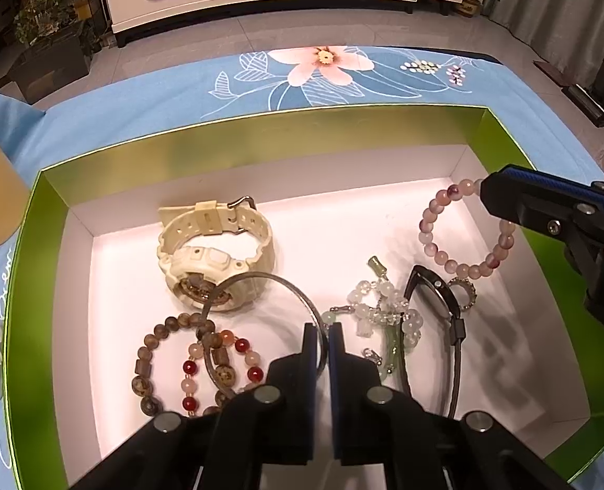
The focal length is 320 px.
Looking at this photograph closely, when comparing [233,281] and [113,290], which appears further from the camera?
[113,290]

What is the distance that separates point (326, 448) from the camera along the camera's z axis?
0.139 metres

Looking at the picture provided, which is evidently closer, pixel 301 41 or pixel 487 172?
pixel 487 172

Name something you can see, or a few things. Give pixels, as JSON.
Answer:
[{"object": "pink bead bracelet", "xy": [465, 238]}, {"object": "metal bangle", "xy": [263, 317]}, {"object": "overlapping brown bead bracelet", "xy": [180, 362]}]

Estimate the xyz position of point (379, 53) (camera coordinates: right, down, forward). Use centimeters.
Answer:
(9.0, -23.0, 32.6)

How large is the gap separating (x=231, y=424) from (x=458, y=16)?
2.598 metres

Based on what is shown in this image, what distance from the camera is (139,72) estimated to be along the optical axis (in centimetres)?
108.7

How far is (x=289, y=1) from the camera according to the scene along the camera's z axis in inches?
52.63

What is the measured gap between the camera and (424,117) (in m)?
0.170

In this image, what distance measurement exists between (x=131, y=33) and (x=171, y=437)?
1783mm

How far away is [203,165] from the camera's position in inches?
6.58

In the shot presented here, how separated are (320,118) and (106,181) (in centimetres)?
12.4

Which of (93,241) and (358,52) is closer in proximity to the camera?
(93,241)

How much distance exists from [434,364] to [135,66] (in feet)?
4.950

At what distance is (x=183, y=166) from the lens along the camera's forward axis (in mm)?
164

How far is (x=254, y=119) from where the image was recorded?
150 millimetres

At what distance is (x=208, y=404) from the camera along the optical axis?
0.149 m

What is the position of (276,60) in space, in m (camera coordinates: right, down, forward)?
(-0.029, -0.197, 0.302)
